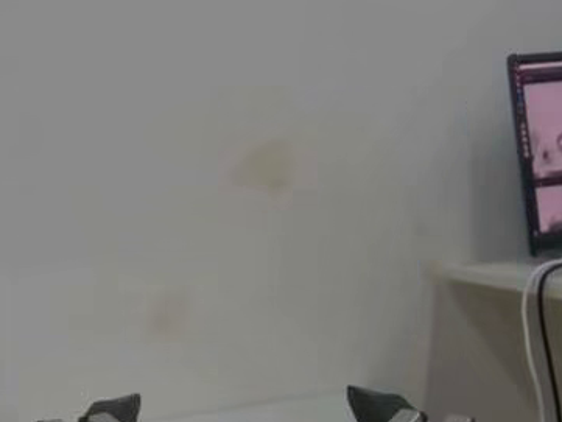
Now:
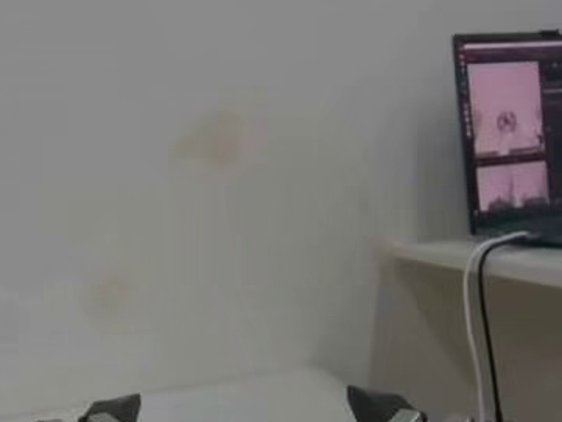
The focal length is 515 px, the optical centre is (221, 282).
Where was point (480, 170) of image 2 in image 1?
[539, 191]
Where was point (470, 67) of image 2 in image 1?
[527, 87]
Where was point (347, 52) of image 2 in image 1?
[400, 76]
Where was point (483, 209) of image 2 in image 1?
[543, 230]
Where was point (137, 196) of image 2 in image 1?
[194, 221]
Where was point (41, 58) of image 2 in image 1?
[106, 93]
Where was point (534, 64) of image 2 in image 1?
out of view
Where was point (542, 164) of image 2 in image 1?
out of view
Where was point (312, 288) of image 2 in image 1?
[365, 310]
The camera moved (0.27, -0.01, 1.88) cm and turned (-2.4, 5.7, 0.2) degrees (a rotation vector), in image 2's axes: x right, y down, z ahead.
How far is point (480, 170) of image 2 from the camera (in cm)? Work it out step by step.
Same point in image 1: (539, 191)
Lens distortion: small
Without the rotation = (539, 191) rotated by (2.4, -5.7, -0.2) degrees = (474, 173)
Disparity in x = 474 − 480 = -6 px, too small to triangulate
Depth by eye ≈ 69.6 cm
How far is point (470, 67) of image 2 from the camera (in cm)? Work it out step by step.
Same point in image 1: (527, 87)
Lens distortion: small
Without the rotation = (527, 87) rotated by (2.4, -5.7, -0.2) degrees = (465, 72)
Disparity in x = 465 − 470 = -5 px, too small to triangulate
Depth by eye ≈ 69.2 cm
